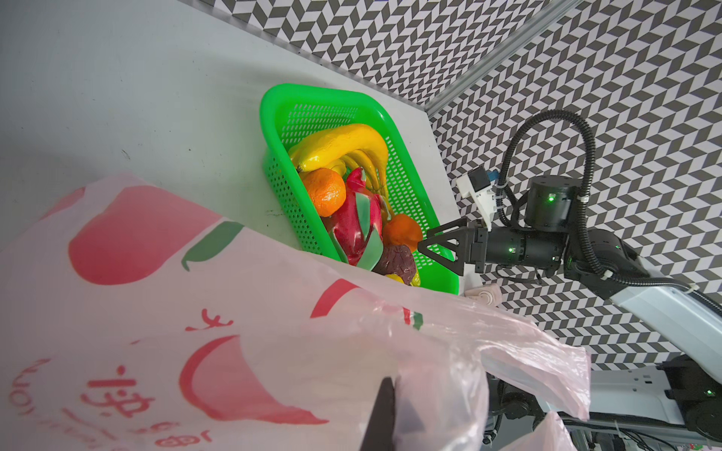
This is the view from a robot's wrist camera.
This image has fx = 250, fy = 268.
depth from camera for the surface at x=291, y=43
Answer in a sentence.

The depth is 48.4cm.

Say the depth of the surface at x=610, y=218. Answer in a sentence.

The surface at x=610, y=218 sits about 63.0cm away.

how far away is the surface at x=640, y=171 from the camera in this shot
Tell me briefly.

58.2cm or so.

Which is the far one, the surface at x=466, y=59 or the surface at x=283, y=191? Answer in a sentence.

The surface at x=466, y=59 sits farther back.

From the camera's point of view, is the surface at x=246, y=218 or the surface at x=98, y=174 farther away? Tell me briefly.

Looks like the surface at x=246, y=218.

